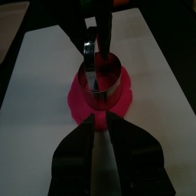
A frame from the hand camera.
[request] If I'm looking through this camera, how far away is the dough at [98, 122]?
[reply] approximately 5.4 in
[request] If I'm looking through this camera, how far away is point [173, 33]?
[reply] approximately 8.2 in
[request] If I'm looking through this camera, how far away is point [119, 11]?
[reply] approximately 10.4 in
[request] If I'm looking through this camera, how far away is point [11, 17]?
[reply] approximately 12.0 in
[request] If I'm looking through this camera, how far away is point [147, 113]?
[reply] approximately 5.7 in
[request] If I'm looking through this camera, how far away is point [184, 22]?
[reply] approximately 8.7 in
